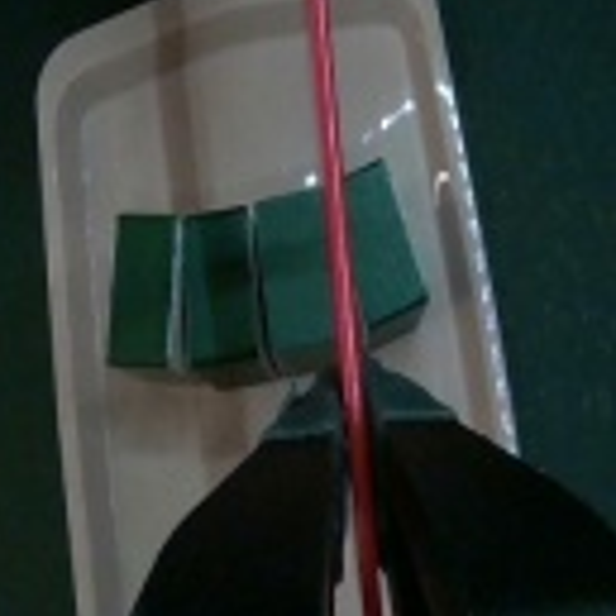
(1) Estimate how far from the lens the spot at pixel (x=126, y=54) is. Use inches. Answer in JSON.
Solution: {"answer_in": 11.3}
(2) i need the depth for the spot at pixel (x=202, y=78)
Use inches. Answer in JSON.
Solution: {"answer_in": 11.3}
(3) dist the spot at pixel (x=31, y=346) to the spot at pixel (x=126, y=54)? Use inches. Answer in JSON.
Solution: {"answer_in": 3.5}
